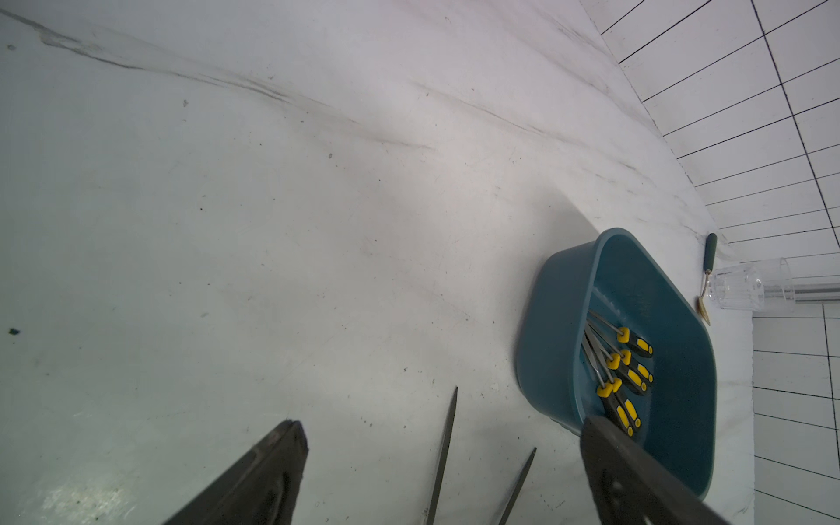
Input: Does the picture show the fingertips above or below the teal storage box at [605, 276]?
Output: below
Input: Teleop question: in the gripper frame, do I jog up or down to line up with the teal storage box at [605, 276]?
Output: down
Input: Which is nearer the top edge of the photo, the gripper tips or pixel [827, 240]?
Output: pixel [827, 240]
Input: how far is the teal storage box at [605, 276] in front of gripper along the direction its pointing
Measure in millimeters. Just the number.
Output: 201
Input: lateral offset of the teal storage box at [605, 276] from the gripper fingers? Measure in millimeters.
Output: 176 right
